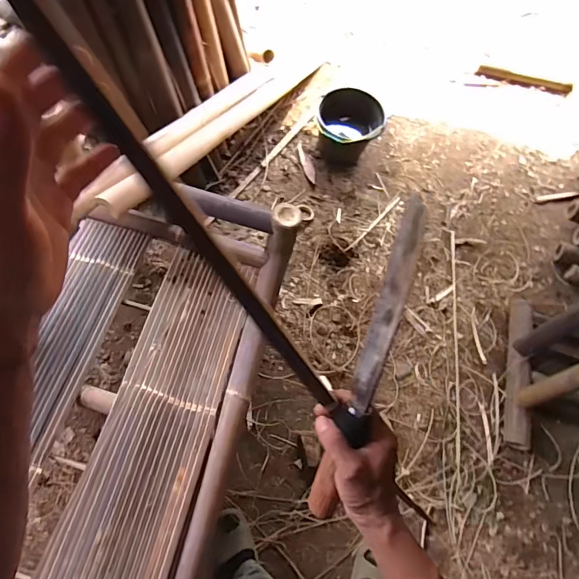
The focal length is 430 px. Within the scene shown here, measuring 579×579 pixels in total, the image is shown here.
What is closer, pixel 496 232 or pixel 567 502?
pixel 567 502

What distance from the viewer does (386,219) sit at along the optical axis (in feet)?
5.631

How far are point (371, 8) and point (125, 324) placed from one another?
202.2 cm

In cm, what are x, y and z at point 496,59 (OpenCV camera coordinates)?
(102.8, -116.2, 222.7)

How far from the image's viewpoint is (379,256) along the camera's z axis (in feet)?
5.437

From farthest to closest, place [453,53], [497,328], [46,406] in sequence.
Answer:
[453,53]
[497,328]
[46,406]

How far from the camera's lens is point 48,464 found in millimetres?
1232

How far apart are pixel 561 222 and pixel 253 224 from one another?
127.8 cm

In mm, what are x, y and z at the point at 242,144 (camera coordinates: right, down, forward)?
(-204, -607, 1769)

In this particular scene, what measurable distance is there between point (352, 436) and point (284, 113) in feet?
5.557

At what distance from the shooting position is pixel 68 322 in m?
1.090

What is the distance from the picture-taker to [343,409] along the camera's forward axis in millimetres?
449

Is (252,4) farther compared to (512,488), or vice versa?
(252,4)

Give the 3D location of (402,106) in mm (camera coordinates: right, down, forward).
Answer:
(496, -825, 1960)

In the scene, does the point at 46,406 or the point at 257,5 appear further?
the point at 257,5

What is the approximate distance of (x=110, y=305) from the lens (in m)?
1.128

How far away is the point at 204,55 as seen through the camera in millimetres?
1391

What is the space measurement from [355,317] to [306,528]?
68.0 centimetres

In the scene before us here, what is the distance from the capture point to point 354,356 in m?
1.500

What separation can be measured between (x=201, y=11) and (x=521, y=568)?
189.6 centimetres

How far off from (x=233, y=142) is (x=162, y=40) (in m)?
0.573

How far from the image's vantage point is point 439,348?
1.549 meters

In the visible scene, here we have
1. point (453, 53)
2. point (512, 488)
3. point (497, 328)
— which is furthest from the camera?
point (453, 53)
